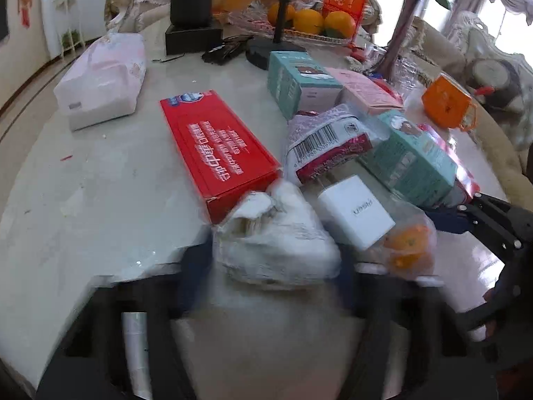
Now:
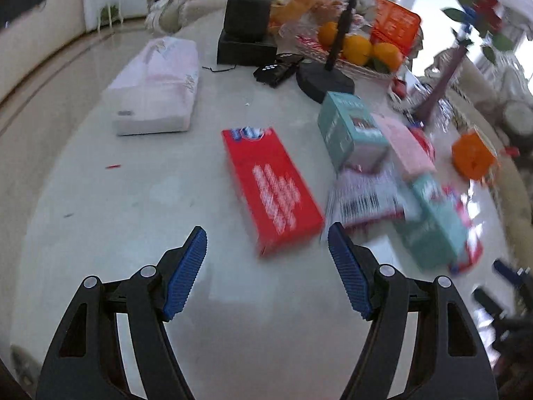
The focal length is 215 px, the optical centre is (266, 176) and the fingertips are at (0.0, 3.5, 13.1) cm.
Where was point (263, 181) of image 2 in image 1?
[199, 135]
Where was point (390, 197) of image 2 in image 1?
[349, 126]
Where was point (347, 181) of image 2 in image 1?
[298, 123]
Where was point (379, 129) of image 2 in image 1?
[330, 75]
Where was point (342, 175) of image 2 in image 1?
[292, 120]
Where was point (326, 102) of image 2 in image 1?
[271, 62]
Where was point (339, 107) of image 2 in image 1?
[283, 61]
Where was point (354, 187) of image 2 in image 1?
[306, 128]
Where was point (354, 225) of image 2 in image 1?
[313, 166]
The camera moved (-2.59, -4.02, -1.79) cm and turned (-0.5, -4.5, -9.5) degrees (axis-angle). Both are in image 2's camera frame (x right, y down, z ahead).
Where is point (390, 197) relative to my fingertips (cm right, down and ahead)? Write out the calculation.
Same point in image 1: (349, 126)
Lens distortion: too large to triangulate
Depth: about 14.5 cm
Right of the camera: about 9.5 cm
Down from the camera: about 1.6 cm
From the fingertips = (right, down, depth) - fingertips = (9.5, 1.6, 14.5) - (0.0, 3.5, 13.1) = (9.5, -1.9, 1.4) cm
Between the fingers? no
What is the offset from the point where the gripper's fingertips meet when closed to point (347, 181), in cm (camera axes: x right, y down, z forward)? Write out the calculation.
Same point in image 1: (298, 123)
Lens distortion: small
Corrected for the turn = (298, 123) rotated by (0.5, 4.5, 9.5) degrees = (324, 128)
Parallax in y = 128 - 181 = -53 px
Pixels from centre = 128 - 176 = -48 px
Depth = (focal length * move down - pixels from centre * move ahead) / parallax = (215 * (-4.02) - (-48) * (-1.79)) / (-53) = (-864.3 - 85.92) / (-53) = -950.22 / (-53) = 17.9 cm
Right of the camera: about 7.1 cm
Down from the camera: about 0.4 cm
From the fingertips = (right, down, depth) - fingertips = (7.1, 0.4, 17.9) - (0.0, 3.5, 13.1) = (7.1, -3.1, 4.8) cm
Between the fingers? no
